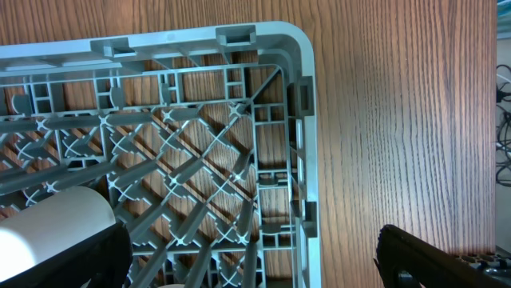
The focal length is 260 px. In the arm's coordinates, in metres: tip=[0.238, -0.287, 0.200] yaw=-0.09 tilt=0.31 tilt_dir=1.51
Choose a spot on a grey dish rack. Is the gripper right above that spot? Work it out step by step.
Grey dish rack: at (101, 61)
Spot straight below the gripper: (255, 153)
Error right in the image: about -0.138 m
Error up in the image: about 0.090 m
Image right, in the arm's axes = (cos(yaw), sin(yaw)) = (cos(-0.09), sin(-0.09)) = (0.996, -0.090)
Image up, in the arm's axes = (-sin(yaw), cos(yaw)) = (0.090, 0.996)
Move = error right * image right + error up * image up = -0.138 * (0.996, -0.090) + 0.090 * (0.090, 0.996) = (-0.129, 0.102) m
New position = tip + move = (0.238, -0.287) + (-0.129, 0.102) = (0.109, -0.185) m
Distance to move = sqrt((-0.129)^2 + 0.102^2) = 0.164 m
Lined up (within 0.02 m)? 0.164 >= 0.02, so no
